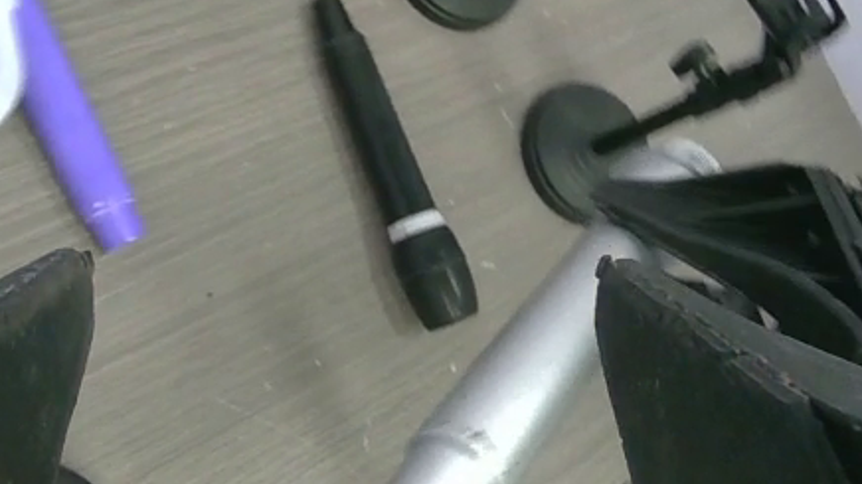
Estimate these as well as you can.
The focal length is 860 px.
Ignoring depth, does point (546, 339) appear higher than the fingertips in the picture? no
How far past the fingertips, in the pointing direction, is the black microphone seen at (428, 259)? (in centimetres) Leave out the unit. 21.2
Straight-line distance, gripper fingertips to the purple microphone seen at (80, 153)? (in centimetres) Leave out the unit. 36.0
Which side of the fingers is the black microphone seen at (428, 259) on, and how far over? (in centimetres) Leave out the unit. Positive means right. +4.8
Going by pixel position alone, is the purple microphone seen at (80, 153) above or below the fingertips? above
